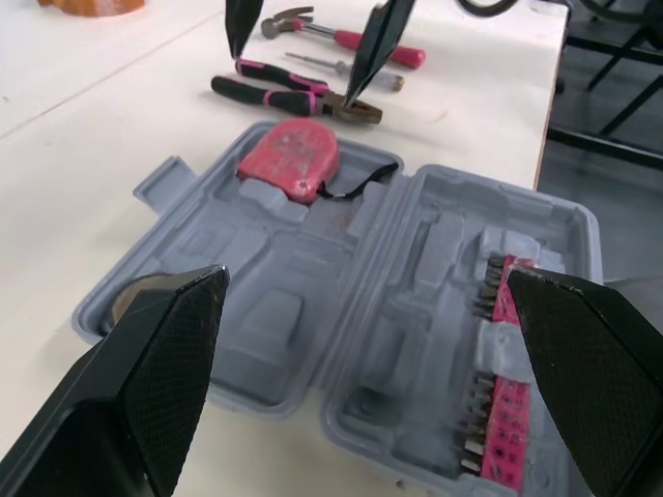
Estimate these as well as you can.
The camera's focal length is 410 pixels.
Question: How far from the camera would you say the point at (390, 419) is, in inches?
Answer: 7.1 in

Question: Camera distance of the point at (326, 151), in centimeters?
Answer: 28.4 cm

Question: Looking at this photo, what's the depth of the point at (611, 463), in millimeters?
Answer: 65 mm

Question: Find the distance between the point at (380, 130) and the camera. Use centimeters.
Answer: 34.7 cm

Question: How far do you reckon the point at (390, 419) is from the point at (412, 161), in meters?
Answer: 0.205 m

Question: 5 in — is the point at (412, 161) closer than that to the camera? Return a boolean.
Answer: False

